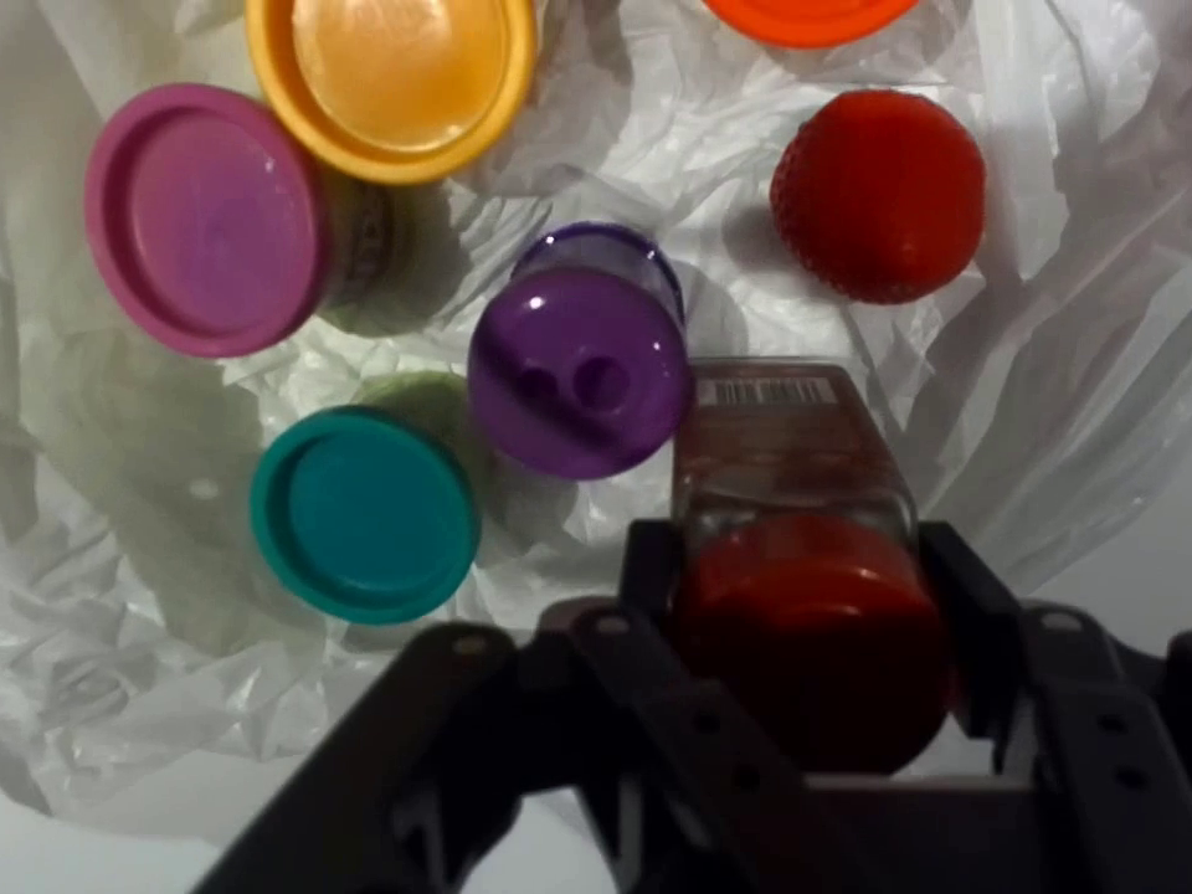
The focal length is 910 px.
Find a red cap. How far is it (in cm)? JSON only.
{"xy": [805, 618], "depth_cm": 13.6}
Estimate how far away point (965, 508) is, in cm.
23.0
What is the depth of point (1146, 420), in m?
0.218
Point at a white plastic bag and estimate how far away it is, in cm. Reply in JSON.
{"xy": [44, 455], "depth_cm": 18.1}
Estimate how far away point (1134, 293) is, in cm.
20.5
